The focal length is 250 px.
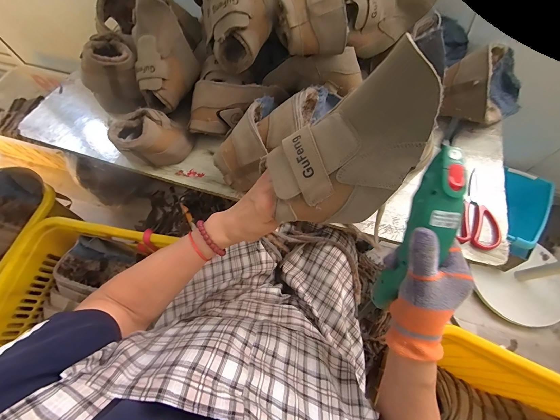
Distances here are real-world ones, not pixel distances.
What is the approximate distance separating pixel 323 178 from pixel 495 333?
1.078 meters

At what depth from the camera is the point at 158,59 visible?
1.787 ft

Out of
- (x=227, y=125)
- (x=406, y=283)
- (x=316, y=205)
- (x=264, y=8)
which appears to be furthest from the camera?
(x=227, y=125)

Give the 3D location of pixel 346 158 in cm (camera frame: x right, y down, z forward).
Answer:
(7.5, -5.7, 28.1)

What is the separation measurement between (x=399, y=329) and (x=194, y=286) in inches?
15.27

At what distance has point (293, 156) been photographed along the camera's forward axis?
303 mm

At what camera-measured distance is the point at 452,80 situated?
22.98 inches

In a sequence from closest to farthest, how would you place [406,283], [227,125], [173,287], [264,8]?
[406,283]
[173,287]
[264,8]
[227,125]

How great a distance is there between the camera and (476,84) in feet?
1.816

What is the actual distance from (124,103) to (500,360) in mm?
1092

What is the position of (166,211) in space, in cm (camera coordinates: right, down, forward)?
(-52.5, 0.7, 115.4)

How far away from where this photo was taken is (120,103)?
0.657m

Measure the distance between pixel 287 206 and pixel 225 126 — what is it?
37.0 cm

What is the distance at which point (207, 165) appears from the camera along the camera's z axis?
1.987 ft

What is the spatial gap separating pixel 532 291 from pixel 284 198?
116.3 cm

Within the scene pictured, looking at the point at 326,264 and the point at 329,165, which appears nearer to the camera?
the point at 329,165

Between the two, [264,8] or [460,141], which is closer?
[264,8]

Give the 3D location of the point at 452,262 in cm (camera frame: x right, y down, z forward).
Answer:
(17.8, 5.4, 25.9)

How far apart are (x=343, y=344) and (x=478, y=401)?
60.8 centimetres

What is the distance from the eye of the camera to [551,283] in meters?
0.914

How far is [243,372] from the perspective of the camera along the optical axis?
24.1cm

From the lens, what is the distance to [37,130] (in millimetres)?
677

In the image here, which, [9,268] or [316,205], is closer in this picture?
[316,205]
